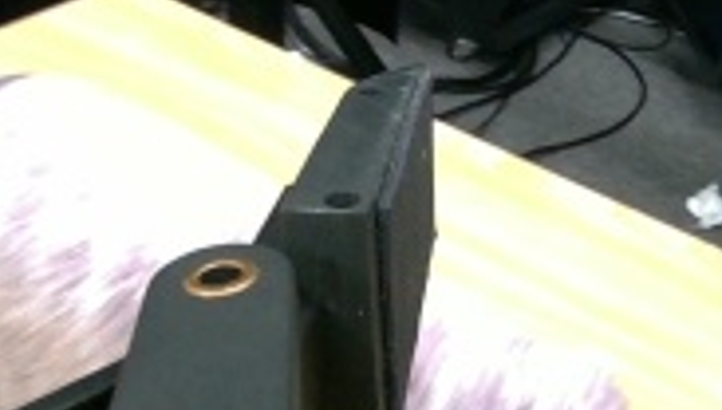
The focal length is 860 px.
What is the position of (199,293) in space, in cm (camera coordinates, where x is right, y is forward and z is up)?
(-1.2, 7.3, -0.7)

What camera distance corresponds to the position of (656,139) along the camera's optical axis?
5.148 ft

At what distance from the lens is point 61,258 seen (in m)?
0.162

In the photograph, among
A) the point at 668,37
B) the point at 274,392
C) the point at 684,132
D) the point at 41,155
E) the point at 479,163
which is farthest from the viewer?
the point at 668,37

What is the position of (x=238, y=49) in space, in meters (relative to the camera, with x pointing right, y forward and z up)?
(-0.079, 0.589, 0.105)

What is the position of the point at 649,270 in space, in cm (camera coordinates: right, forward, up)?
(14.8, 42.9, -3.4)

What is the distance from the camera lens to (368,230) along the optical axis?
7.7cm

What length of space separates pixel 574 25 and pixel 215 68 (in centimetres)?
148.2

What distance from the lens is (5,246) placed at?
0.552ft

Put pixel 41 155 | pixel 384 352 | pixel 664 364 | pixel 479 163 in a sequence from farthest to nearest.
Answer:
1. pixel 479 163
2. pixel 664 364
3. pixel 41 155
4. pixel 384 352

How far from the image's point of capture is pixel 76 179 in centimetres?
17.1

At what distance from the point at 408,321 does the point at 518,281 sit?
34.2 cm

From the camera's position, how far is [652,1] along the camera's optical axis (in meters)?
1.980

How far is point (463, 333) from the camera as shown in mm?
145

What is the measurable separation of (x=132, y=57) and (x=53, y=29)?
65mm

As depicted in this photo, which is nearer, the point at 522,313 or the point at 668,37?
the point at 522,313

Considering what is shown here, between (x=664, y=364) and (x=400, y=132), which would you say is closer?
(x=400, y=132)

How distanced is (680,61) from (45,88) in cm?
180.9

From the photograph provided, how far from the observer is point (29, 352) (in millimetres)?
161

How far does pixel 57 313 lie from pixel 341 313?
0.093 meters

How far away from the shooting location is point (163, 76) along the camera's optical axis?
22.07 inches

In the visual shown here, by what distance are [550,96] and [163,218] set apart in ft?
5.201

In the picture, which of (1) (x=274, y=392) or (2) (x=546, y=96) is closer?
(1) (x=274, y=392)
